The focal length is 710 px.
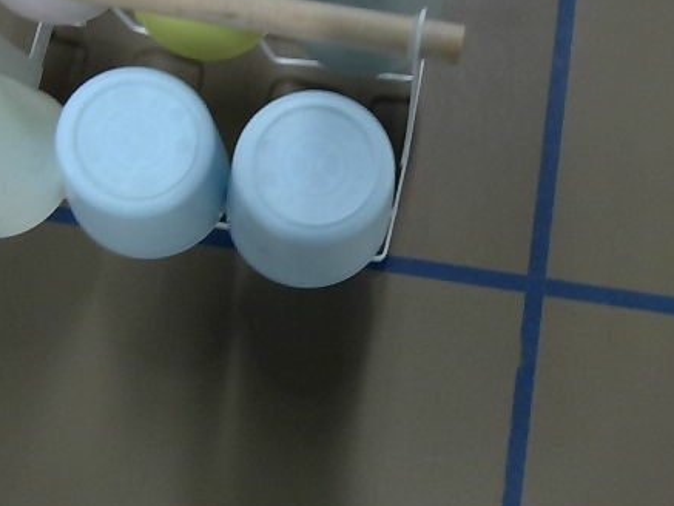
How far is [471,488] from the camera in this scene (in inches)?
15.36

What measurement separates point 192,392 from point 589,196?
0.248 m

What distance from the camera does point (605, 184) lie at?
40.2 centimetres

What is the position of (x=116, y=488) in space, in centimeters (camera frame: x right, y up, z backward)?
(-12.1, -12.9, -39.8)

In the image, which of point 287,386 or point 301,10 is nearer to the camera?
point 301,10

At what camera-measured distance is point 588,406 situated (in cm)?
39.1

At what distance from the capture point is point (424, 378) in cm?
39.6

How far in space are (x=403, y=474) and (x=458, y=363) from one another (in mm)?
66

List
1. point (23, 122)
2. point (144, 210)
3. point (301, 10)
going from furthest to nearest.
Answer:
1. point (23, 122)
2. point (144, 210)
3. point (301, 10)

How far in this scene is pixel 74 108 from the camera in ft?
0.838

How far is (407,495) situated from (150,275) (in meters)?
0.186

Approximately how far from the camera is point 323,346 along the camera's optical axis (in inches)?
15.76

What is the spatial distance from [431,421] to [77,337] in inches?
8.00

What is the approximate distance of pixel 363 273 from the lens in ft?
1.322

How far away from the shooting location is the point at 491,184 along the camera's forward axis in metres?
0.404

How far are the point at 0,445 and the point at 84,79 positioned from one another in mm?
215

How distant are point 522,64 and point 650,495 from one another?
24.4 centimetres

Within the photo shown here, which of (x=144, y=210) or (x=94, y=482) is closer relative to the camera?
(x=144, y=210)

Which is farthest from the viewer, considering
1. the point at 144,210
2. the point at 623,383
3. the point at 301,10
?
the point at 623,383

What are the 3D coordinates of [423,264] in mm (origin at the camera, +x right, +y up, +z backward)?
(48, -6, -402)

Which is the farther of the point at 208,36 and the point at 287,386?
the point at 287,386

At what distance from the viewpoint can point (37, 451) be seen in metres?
0.401

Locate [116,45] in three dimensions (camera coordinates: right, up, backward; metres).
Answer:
(-0.132, 0.124, -0.416)
